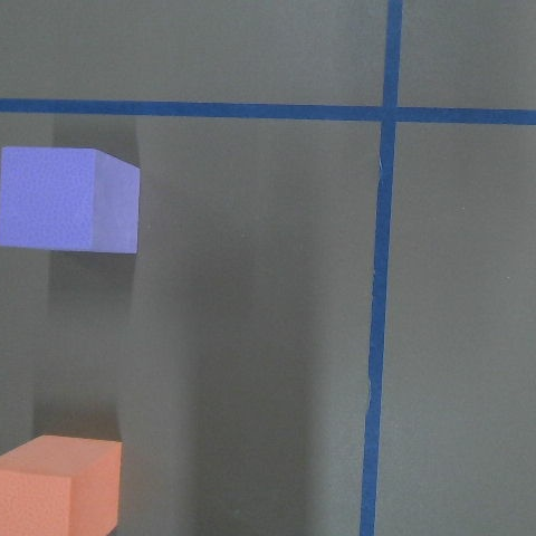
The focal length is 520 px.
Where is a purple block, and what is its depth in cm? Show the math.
Position in the image: (68, 200)
Edge pixels: (67, 249), (71, 149)
Apparent size = sqrt((71 - 67)**2 + (249 - 149)**2) = 100 px
True size ~ 6.1 cm
Depth = focal length * true size / apparent size = 520 * 6.1 / 100 = 31.7 cm
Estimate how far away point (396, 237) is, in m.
0.355
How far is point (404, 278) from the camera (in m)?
0.354
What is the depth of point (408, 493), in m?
0.355
